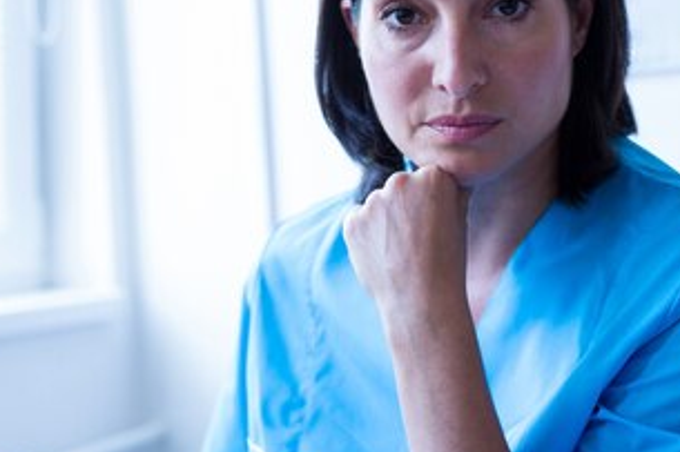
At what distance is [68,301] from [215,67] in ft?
1.58

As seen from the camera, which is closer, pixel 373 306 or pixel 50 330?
pixel 373 306

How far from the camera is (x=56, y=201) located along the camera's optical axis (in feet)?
8.15

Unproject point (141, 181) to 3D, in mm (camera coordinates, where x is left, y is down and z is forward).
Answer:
(366, -82, 2480)

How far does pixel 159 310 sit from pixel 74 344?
204mm

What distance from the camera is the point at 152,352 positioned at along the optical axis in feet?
8.07

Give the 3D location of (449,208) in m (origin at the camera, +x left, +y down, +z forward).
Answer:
(-0.09, -0.01, 1.13)

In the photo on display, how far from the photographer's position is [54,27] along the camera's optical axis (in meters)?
2.45

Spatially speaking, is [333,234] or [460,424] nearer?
[460,424]

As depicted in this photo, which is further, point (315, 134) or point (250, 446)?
point (315, 134)

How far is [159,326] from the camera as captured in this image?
2.45 m

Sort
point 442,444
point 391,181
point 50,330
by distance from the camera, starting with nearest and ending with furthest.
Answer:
1. point 442,444
2. point 391,181
3. point 50,330

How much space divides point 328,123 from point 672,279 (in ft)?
1.52

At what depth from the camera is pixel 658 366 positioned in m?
1.02

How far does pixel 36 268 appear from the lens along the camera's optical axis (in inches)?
96.8

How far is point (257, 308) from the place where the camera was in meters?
1.37

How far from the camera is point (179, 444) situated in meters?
2.44

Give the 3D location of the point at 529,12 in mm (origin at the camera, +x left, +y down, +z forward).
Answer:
(-157, -178, 1139)

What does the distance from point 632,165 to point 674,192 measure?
0.23ft

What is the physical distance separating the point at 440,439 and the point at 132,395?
1543mm

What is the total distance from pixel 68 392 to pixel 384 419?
3.97 ft

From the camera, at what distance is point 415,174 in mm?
1151

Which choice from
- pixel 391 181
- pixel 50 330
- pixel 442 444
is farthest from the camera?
pixel 50 330
